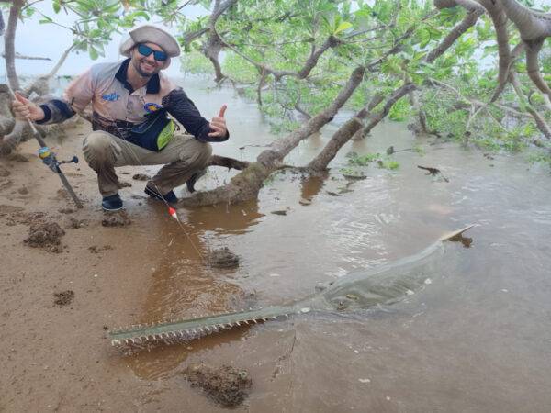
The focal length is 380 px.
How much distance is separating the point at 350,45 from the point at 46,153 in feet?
10.2

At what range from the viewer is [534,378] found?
1891 mm

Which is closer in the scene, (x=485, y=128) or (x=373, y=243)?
(x=373, y=243)

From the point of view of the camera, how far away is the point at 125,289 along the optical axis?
2391mm

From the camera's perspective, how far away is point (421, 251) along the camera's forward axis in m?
3.17

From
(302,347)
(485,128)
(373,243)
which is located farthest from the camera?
(485,128)

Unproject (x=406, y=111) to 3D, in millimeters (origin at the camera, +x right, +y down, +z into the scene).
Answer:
(1999, -1452, 5777)

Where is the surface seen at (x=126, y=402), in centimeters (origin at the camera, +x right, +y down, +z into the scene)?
(-63, 83, 160)

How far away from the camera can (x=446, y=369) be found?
6.29 ft

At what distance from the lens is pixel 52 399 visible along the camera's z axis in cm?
158

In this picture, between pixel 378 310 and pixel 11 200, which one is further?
pixel 11 200

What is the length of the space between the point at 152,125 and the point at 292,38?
96.3 inches

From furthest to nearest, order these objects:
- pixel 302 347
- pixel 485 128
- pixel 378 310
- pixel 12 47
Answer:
pixel 485 128
pixel 12 47
pixel 378 310
pixel 302 347

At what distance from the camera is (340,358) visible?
1.93 m

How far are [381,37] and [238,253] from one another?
2.92 m

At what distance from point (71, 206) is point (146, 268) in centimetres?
141

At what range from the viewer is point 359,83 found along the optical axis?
4855 mm

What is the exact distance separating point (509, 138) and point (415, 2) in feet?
10.8

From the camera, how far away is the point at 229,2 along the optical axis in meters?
4.41

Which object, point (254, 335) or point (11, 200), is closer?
point (254, 335)

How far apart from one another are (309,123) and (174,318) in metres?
3.53

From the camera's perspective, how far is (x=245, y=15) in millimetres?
4645

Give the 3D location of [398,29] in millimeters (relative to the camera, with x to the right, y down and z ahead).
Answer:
(1259, -1816, 3885)
